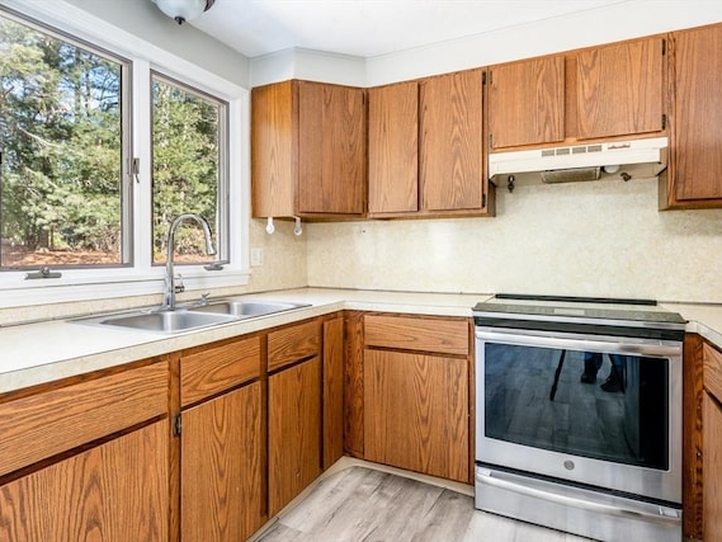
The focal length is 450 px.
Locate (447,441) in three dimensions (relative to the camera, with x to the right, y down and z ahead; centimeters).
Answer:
(41, 81, 214)

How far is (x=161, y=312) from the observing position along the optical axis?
6.30ft

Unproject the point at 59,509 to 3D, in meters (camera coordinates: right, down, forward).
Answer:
(-0.74, 0.59, 1.08)

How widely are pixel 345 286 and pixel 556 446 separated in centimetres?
159

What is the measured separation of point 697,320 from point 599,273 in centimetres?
67

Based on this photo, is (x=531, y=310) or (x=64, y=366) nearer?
(x=64, y=366)

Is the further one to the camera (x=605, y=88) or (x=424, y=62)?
(x=424, y=62)

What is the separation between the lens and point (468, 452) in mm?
2096

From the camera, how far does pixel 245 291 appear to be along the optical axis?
258 cm

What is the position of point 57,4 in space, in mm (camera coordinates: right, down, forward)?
(-1126, -989, 1631)

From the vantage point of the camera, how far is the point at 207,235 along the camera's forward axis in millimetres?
1893

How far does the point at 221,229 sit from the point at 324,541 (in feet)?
5.46

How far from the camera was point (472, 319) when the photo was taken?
208cm

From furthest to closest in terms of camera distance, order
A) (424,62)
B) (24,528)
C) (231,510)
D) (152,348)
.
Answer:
(424,62) > (231,510) > (152,348) > (24,528)

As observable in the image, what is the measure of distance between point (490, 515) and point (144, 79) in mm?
2515

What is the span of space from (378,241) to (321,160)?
674mm

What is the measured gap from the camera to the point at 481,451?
2054mm

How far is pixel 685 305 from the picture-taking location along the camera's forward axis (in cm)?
217

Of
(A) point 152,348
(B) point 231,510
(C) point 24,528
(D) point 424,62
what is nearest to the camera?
(C) point 24,528

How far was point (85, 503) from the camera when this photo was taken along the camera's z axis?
1136 mm

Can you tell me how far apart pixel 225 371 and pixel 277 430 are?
43 centimetres

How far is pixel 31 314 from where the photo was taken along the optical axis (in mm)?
1566

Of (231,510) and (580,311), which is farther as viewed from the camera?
(580,311)
